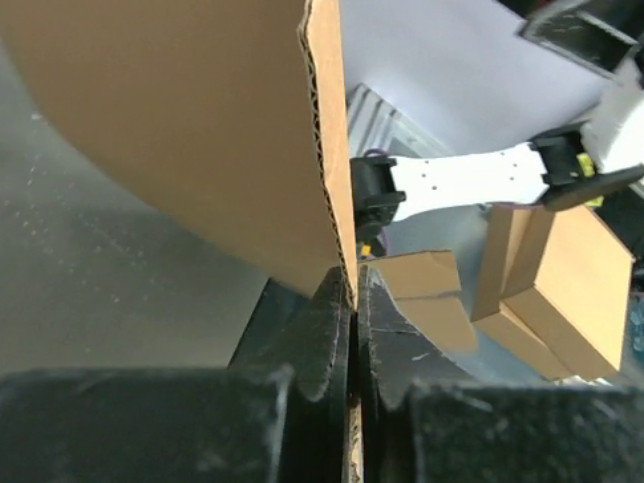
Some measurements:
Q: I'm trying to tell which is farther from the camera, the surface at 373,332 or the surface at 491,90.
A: the surface at 491,90
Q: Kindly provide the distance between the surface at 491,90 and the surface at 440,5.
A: 17.2 centimetres
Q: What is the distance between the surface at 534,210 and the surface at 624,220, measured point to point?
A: 72.7 centimetres
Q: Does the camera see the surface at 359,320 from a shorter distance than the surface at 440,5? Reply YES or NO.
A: YES
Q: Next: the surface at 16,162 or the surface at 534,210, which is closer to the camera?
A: the surface at 16,162
